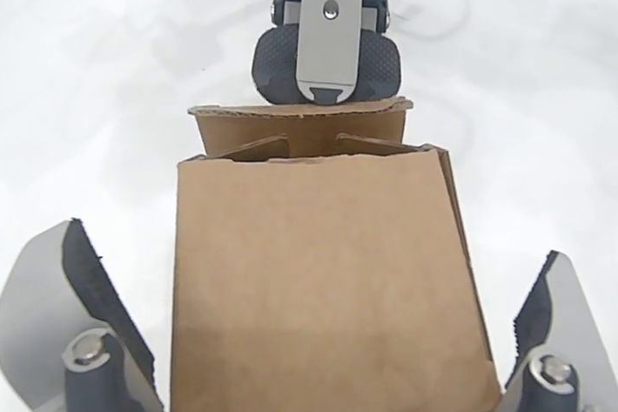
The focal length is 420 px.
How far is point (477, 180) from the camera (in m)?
0.228
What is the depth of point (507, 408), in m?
0.079
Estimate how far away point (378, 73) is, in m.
0.165
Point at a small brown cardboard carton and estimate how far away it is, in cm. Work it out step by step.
Position in the image: (328, 310)
Edges: (174, 283), (467, 248)
Size in pixels = √((467 − 174)² + (283 − 248)²) = 295 px
Actual size ≈ 8.0 cm
Depth = focal length × actual size / size in pixels = 420 × 8.0 / 295 = 11.4 cm
